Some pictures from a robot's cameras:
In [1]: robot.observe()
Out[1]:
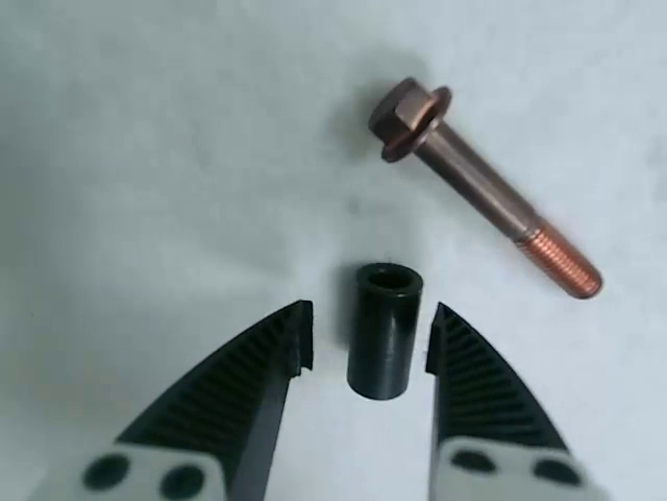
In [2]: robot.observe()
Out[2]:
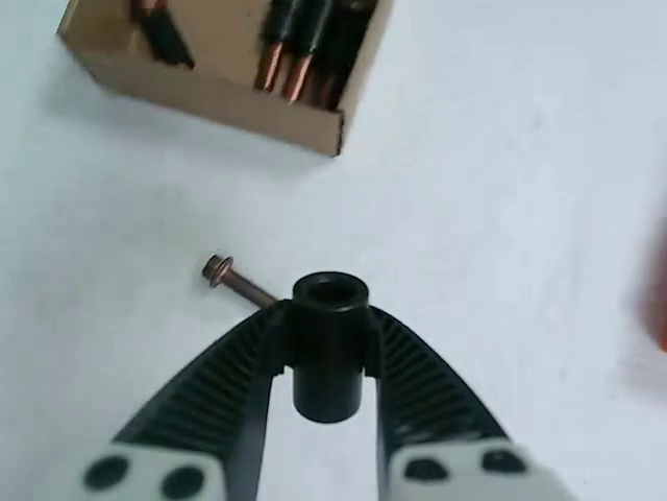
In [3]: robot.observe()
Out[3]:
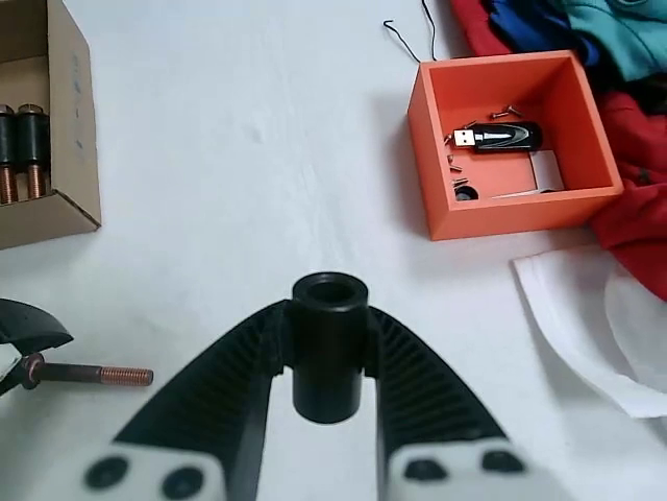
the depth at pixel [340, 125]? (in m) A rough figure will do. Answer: 0.33 m
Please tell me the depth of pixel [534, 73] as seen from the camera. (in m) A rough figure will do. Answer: 0.31 m
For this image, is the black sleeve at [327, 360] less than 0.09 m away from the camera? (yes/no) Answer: no
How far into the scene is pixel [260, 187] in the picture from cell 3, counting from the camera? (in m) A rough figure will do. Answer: 0.32 m
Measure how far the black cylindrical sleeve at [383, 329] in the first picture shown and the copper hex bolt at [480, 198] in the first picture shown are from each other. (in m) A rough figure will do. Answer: 0.04 m
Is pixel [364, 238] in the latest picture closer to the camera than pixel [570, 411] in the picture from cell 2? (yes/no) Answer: no
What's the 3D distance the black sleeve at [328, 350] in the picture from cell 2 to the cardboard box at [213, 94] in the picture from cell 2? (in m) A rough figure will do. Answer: 0.17 m
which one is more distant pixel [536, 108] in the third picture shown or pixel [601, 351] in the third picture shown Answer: pixel [536, 108] in the third picture shown
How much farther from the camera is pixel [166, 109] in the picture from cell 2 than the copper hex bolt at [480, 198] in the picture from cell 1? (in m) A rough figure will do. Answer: 0.16 m
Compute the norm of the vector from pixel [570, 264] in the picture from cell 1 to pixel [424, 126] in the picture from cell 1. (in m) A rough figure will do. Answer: 0.05 m
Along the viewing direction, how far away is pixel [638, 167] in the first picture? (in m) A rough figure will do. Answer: 0.12 m
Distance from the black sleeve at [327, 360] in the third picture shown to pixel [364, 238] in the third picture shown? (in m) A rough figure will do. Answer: 0.19 m
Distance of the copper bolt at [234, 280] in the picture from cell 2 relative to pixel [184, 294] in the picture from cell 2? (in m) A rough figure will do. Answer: 0.03 m
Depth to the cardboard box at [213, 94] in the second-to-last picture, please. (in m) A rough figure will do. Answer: 0.24 m
